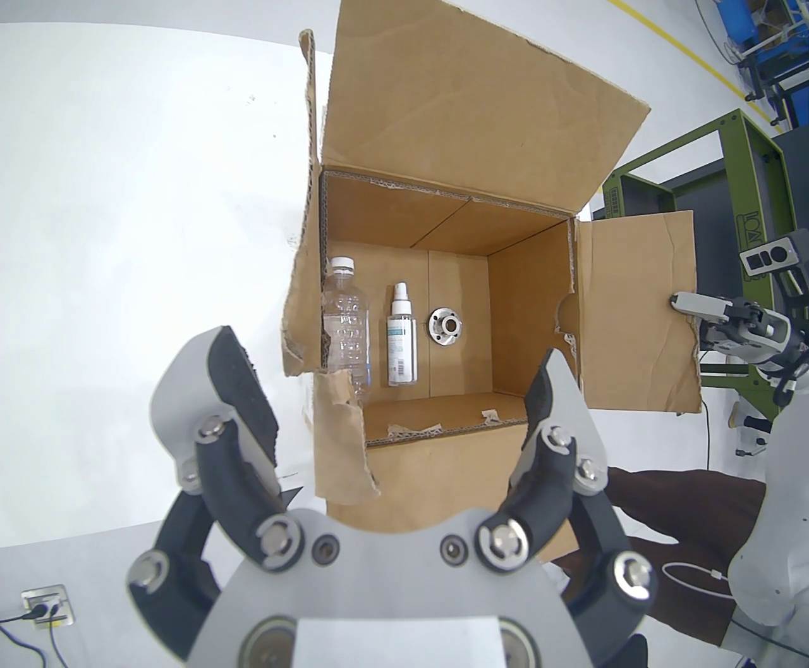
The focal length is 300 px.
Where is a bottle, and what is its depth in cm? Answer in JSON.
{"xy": [402, 360], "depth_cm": 40.0}
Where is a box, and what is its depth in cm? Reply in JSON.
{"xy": [468, 145], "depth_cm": 26.0}
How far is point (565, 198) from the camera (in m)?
0.330
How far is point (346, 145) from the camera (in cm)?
24.2
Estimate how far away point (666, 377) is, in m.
0.334
